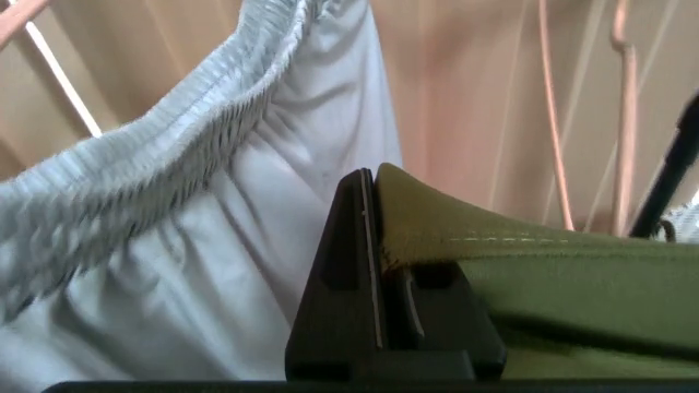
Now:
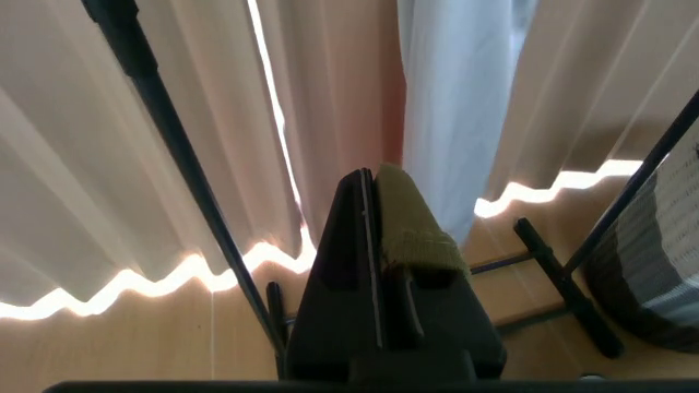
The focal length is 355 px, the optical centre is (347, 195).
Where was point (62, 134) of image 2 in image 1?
out of view
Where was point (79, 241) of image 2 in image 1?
out of view
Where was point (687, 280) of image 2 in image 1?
out of view
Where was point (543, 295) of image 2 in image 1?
out of view
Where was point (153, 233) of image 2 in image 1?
out of view
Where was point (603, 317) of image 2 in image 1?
out of view
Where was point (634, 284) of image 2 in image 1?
out of view
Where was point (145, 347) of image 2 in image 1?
out of view
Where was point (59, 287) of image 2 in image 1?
out of view
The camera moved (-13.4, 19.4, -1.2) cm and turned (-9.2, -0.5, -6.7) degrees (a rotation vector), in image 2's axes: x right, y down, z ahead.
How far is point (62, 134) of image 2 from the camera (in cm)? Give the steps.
Same point in image 1: out of view, so can't triangulate
Depth by eye ≈ 56.5 cm
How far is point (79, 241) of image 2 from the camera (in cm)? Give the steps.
Same point in image 1: out of view, so can't triangulate
Depth by eye ≈ 73.4 cm
